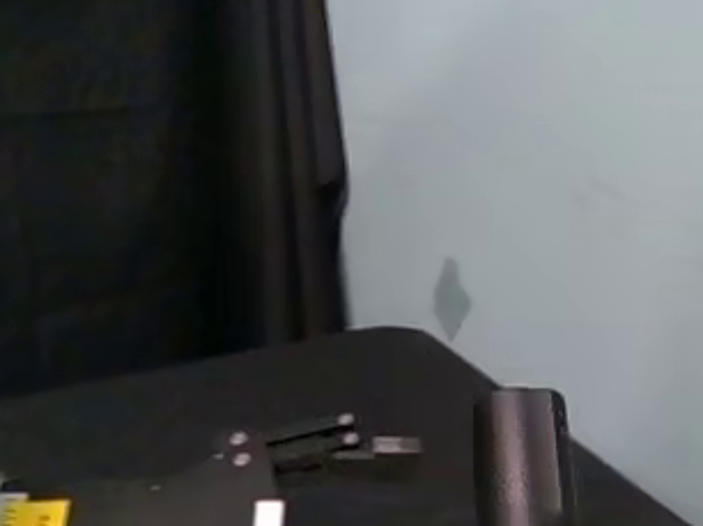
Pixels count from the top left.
In the actual world, the surface at (x=97, y=334) is how far from the surface at (x=524, y=272)? Measure in mm.
467 mm
What's the additional depth of the surface at (x=203, y=99) compared with the surface at (x=524, y=272)? Measure in mm.
279 mm
What's the distance to the surface at (x=644, y=405) from the camera position? Measure in mm.
546 mm
Could you tell me how far apart the surface at (x=203, y=99) and the surface at (x=453, y=51) really are? Measure in mm.
326 mm
So how far is the surface at (x=616, y=437) from the surface at (x=644, y=405)? Measure in mm.
44 mm
depth from camera for the surface at (x=637, y=366)
Measure in mm.
548 mm
How far does the camera sit from the surface at (x=616, y=437)? Measure in mm.
580 mm
